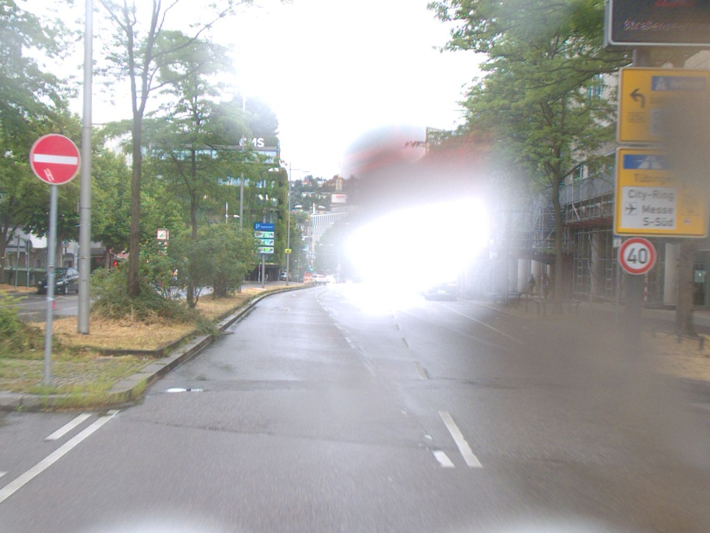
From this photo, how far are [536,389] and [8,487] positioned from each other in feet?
27.0

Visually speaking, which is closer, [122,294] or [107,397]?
[107,397]

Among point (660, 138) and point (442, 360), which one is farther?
point (442, 360)

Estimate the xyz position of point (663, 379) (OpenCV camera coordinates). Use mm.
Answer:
(4464, 1560, 12945)

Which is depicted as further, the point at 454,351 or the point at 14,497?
the point at 454,351

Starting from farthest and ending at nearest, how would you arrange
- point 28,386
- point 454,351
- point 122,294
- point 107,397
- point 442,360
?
1. point 122,294
2. point 454,351
3. point 442,360
4. point 28,386
5. point 107,397

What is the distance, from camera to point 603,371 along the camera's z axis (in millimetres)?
14462

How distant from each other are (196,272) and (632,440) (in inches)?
826

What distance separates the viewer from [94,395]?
10.2 metres

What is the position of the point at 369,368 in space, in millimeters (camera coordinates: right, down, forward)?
(241, 1699, 15402)

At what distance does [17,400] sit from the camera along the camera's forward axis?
10.1 m

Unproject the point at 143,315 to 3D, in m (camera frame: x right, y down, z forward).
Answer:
(-5.03, 1.10, 20.79)

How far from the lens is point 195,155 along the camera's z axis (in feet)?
102

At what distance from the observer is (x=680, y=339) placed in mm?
18236

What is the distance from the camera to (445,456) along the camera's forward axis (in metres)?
7.77

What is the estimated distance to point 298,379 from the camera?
13654 mm

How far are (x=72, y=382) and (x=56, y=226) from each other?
5855 centimetres

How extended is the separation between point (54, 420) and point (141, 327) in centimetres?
1046

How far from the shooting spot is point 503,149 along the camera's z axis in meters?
33.4

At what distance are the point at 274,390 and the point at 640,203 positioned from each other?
6941mm

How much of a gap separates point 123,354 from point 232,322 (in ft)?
41.9

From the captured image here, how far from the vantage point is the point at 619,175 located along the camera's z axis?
14.9 metres

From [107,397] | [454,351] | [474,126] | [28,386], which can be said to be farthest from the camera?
[474,126]
